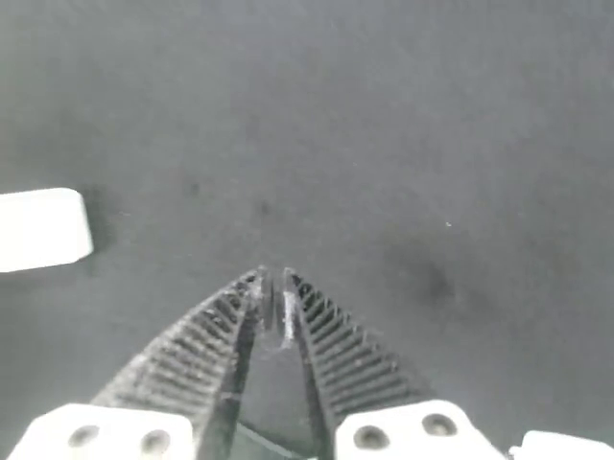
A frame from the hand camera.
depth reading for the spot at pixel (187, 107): 190 millimeters
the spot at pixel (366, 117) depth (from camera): 197 millimeters
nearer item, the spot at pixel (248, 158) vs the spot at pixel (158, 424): The spot at pixel (158, 424)
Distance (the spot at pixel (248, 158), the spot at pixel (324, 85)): 47 millimeters
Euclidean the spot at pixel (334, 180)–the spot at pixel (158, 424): 141 millimeters
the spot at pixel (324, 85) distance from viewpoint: 194 millimeters
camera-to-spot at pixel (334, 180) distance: 198 millimeters
